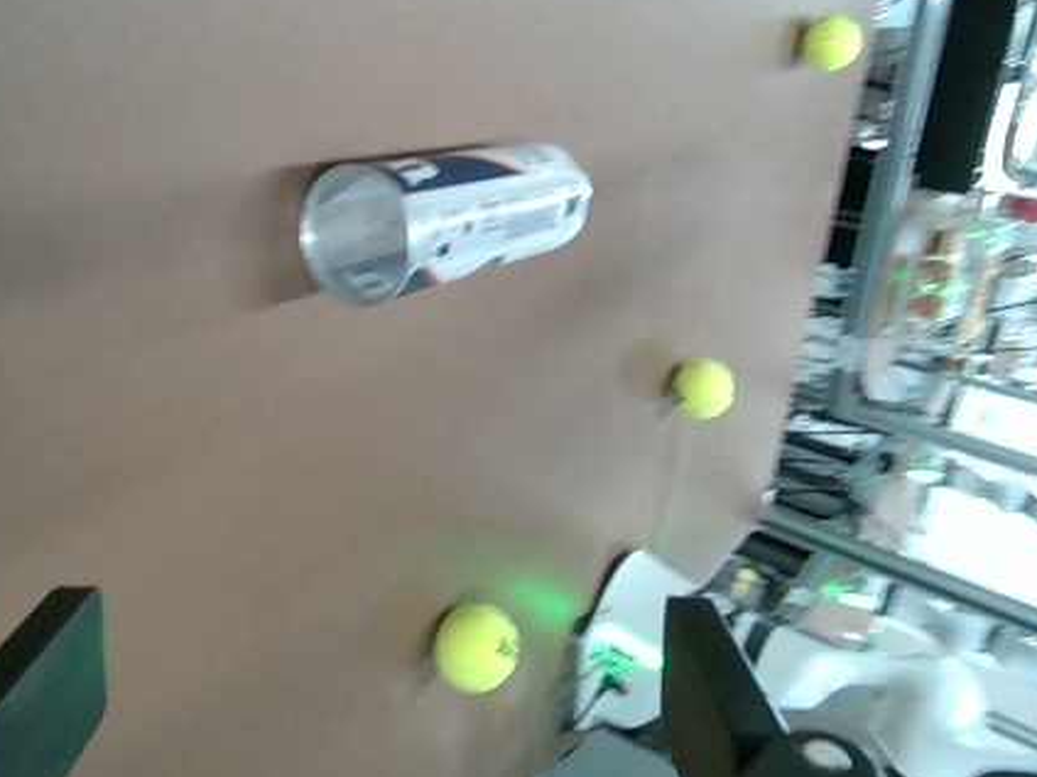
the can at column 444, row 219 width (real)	0.072 metres
